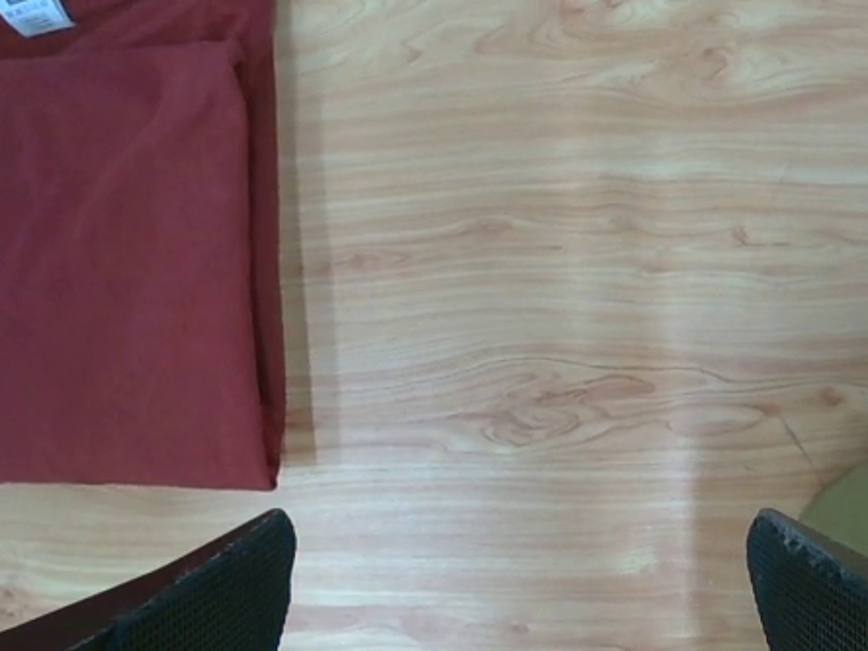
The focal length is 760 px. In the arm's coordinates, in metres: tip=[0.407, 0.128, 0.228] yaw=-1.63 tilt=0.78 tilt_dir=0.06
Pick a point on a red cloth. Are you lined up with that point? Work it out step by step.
Red cloth: at (98, 339)
Where the gripper would land if it went straight down: (578, 430)
Gap right in the picture ≈ -0.214 m
Gap up in the picture ≈ 0.042 m
Picture right, in the arm's axes = (cos(yaw), sin(yaw)) = (cos(-1.63), sin(-1.63)) = (-0.059, -0.998)
Picture up, in the arm's axes = (-sin(yaw), cos(yaw)) = (0.998, -0.059)
Move = gap right × picture right + gap up × picture up = -0.214 × (-0.059, -0.998) + 0.042 × (0.998, -0.059) = (0.055, 0.211) m
New position = tip + move = (0.407, 0.128) + (0.055, 0.211) = (0.462, 0.339) m
Length of the move = √(0.055² + 0.211²) = 0.218 m
Lined up (within 0.02 m)? 0.218 ≥ 0.02, so no
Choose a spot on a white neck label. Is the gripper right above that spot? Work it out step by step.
White neck label: at (30, 10)
Where the gripper would land if it went straight down: (578, 430)
Gap right in the picture ≈ -0.251 m
Gap up in the picture ≈ 0.192 m
Picture right, in the arm's axes = (cos(yaw), sin(yaw)) = (cos(-1.63), sin(-1.63)) = (-0.059, -0.998)
Picture up, in the arm's axes = (-sin(yaw), cos(yaw)) = (0.998, -0.059)
Move = gap right × picture right + gap up × picture up = -0.251 × (-0.059, -0.998) + 0.192 × (0.998, -0.059) = (0.206, 0.239) m
New position = tip + move = (0.407, 0.128) + (0.206, 0.239) = (0.613, 0.367) m
Length of the move = √(0.206² + 0.239²) = 0.316 m
Lined up (within 0.02 m)? 0.316 ≥ 0.02, so no
